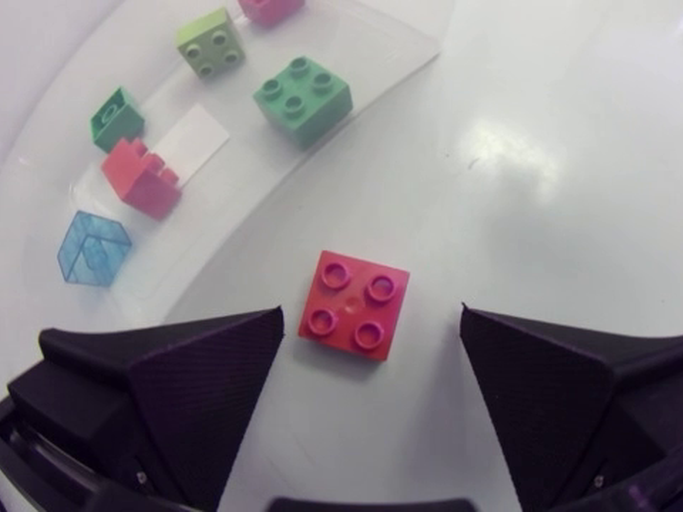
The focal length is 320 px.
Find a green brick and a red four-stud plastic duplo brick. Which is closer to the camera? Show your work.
Green brick: pixel (309, 113), depth ~ 13.1 cm
Red four-stud plastic duplo brick: pixel (353, 303), depth ~ 10.7 cm
Comparison: 10.7 < 13.1
Closer: red four-stud plastic duplo brick
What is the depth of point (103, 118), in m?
0.13
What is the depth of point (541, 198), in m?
0.13
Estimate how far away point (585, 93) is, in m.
0.14
